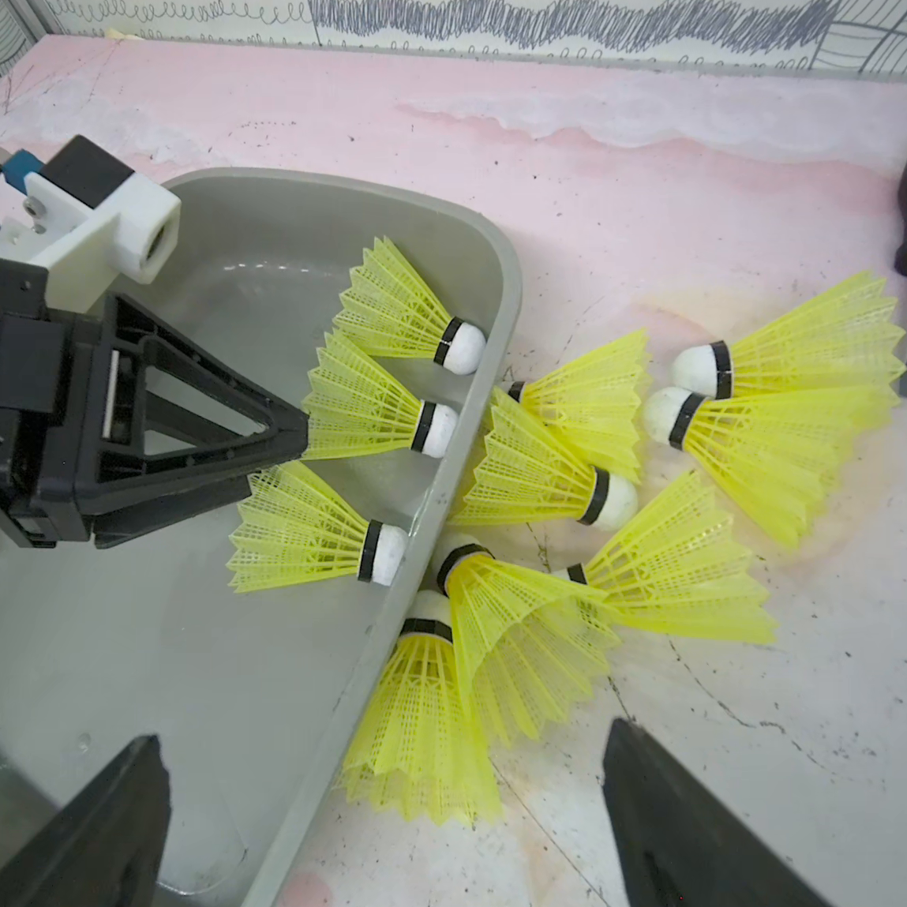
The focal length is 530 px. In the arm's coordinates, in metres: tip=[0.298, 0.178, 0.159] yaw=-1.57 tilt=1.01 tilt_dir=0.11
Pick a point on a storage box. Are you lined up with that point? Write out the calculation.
Storage box: pixel (24, 653)
Spot straight below the gripper: (431, 778)
Offset right in the image ≈ -0.214 m
Offset up in the image ≈ 0.054 m
Image right, in the arm's axes = (cos(yaw), sin(yaw)) = (cos(-1.57), sin(-1.57)) = (0.001, -1.000)
Image up, in the arm's axes = (-sin(yaw), cos(yaw)) = (1.000, 0.001)
Move = offset right × image right + offset up × image up = -0.214 × (0.001, -1.000) + 0.054 × (1.000, 0.001) = (0.054, 0.214) m
New position = tip + move = (0.298, 0.178) + (0.054, 0.214) = (0.352, 0.392) m
Length of the move = √(0.054² + 0.214²) = 0.221 m
Lined up (within 0.02 m)? 0.221 ≥ 0.02, so no
